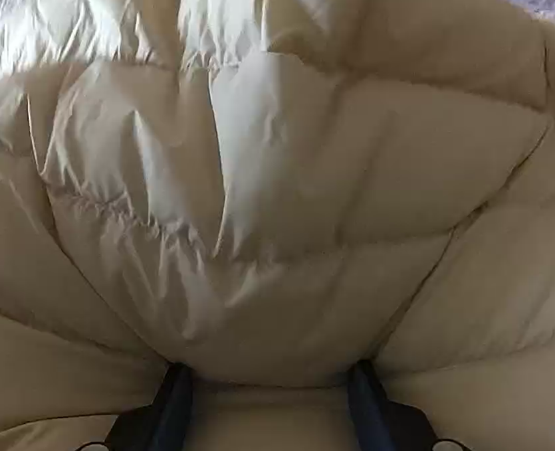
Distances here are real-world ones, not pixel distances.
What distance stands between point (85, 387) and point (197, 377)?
3.2cm

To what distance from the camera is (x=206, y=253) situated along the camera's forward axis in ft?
0.31

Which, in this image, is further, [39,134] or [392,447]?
[39,134]

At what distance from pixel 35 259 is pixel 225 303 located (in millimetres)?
53

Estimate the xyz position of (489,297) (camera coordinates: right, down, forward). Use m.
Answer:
(0.055, 0.017, 0.095)

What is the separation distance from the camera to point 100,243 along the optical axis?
9.7 cm

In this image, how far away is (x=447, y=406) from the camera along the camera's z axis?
90 millimetres

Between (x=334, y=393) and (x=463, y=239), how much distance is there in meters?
0.06

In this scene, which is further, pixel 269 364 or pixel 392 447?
pixel 269 364

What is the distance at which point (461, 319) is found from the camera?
9.6cm

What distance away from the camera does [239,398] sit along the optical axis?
10.8 centimetres

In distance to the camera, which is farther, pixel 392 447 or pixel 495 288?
pixel 495 288

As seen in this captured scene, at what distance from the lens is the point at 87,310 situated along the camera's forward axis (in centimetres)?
10.0

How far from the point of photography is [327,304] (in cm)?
9.8

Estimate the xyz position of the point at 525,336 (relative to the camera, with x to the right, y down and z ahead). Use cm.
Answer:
(6.5, 2.7, 9.1)

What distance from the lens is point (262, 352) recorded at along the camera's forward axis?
101 mm

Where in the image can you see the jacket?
(272, 158)
